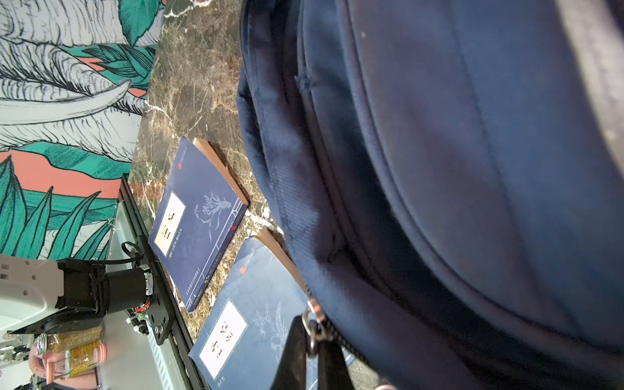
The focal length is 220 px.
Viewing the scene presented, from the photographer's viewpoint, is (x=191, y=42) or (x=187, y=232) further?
(x=191, y=42)

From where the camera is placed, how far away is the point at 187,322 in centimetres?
32.4

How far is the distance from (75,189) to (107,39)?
12.76 inches

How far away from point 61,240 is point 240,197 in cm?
63.3

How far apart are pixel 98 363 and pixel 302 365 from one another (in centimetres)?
85.0

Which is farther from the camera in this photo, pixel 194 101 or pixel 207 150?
pixel 194 101

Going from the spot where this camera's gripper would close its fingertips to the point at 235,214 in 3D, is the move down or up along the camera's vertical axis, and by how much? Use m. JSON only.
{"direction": "up", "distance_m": 0.037}

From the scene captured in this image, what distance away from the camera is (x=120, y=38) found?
17.25 inches

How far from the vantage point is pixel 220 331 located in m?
0.240

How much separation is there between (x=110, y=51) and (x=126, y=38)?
39 millimetres

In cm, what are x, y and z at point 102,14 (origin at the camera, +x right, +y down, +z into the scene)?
(-38.6, -32.8, 40.8)

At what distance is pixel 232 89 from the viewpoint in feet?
0.896

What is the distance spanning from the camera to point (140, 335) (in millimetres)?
434

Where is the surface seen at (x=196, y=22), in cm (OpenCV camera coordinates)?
(-17.8, -26.4, 34.3)

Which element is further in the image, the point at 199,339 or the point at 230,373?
the point at 199,339

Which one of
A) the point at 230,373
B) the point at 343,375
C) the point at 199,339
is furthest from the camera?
the point at 199,339

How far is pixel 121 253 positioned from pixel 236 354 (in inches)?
19.34

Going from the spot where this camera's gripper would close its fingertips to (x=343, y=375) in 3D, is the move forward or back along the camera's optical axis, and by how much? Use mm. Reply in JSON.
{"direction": "back", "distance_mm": 32}

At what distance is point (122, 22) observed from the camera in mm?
429

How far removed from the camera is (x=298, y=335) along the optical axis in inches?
3.10

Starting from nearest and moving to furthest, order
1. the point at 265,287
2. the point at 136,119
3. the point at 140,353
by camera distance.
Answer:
the point at 265,287 → the point at 140,353 → the point at 136,119

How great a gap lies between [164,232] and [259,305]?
210 millimetres

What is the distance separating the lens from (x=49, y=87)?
410 millimetres

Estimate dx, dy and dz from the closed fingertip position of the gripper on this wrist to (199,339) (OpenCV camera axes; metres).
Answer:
(-0.130, 0.103, 0.165)

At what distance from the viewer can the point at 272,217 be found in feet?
0.730

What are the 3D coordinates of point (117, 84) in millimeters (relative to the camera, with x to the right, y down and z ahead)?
(-414, -238, 471)

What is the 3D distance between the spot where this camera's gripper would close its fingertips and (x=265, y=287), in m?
0.122
